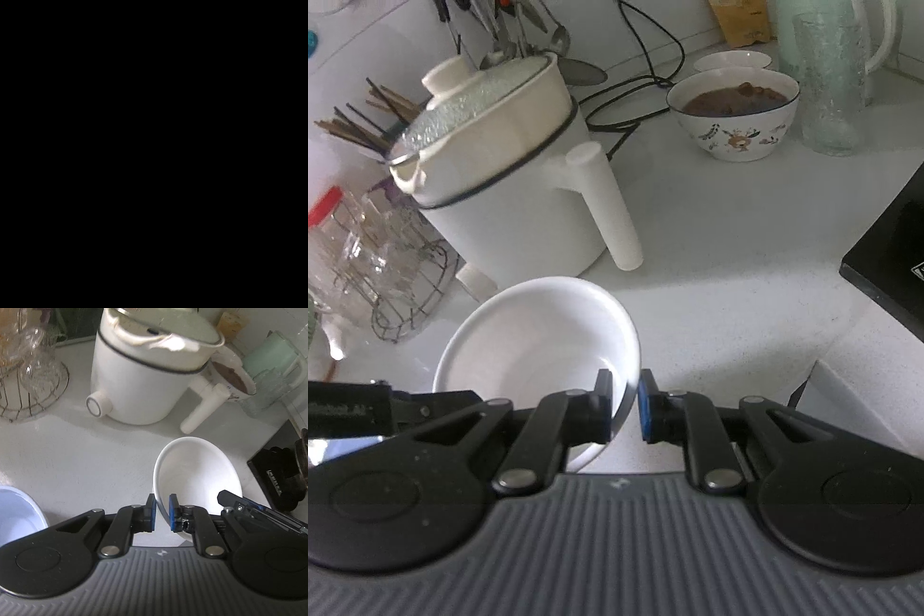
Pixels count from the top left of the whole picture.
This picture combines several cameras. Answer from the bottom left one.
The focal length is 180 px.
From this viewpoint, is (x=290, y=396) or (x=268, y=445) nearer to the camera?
(x=268, y=445)

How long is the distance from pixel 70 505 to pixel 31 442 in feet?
0.38

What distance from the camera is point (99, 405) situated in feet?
0.78

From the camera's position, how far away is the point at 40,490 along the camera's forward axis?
0.684ft

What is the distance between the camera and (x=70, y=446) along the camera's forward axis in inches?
9.75

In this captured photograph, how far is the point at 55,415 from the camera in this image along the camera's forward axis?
25.6cm

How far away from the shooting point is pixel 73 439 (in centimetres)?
25.3

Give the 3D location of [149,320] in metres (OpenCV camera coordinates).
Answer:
(-0.007, -0.142, 0.137)

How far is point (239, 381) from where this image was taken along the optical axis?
421mm

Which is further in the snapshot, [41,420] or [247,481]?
[247,481]

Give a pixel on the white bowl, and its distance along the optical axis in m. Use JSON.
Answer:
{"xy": [196, 474], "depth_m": 0.210}

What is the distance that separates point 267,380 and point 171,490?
16.35 inches

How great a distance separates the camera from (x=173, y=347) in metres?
0.14

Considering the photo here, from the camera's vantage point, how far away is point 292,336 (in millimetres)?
429

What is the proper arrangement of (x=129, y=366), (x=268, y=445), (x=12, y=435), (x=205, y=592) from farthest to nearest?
(x=268, y=445)
(x=12, y=435)
(x=129, y=366)
(x=205, y=592)

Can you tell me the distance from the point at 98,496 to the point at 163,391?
16.7 centimetres

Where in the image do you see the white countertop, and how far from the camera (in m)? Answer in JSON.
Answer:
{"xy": [56, 455], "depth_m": 0.235}

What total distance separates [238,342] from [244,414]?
0.54 metres

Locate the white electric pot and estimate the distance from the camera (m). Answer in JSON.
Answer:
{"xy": [144, 379], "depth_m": 0.198}

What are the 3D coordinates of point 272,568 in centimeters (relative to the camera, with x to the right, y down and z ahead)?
(4.0, 3.7, 4.2)
